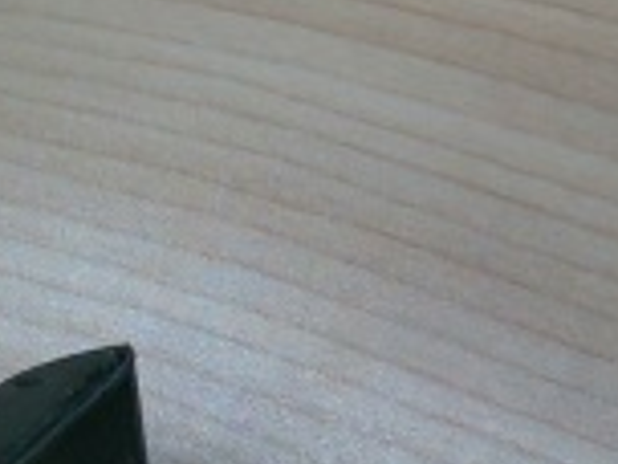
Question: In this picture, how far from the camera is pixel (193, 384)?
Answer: 4.3 inches

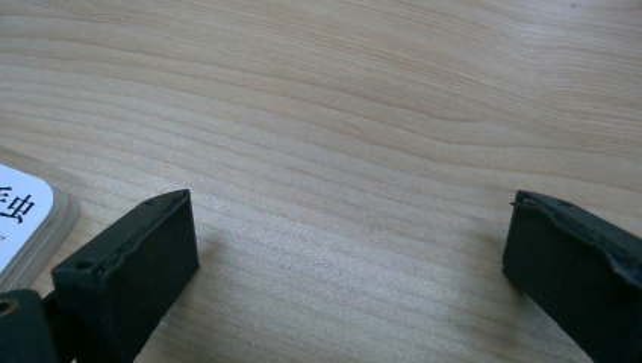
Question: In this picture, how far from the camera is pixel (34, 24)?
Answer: 5.6 inches

